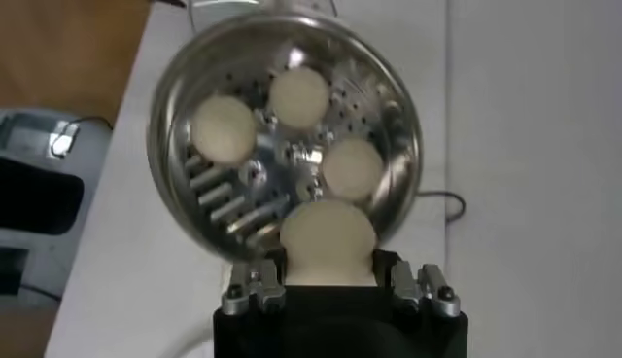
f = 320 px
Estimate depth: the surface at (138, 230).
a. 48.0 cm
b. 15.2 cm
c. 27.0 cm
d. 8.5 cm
a

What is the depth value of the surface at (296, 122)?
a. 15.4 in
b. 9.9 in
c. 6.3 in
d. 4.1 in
a

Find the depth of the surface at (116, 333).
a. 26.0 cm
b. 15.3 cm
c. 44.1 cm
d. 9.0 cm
c

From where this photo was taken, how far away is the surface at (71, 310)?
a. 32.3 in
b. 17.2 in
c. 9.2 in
b

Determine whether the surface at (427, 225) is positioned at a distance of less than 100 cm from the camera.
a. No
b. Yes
b

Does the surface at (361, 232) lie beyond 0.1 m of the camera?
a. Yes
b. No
a

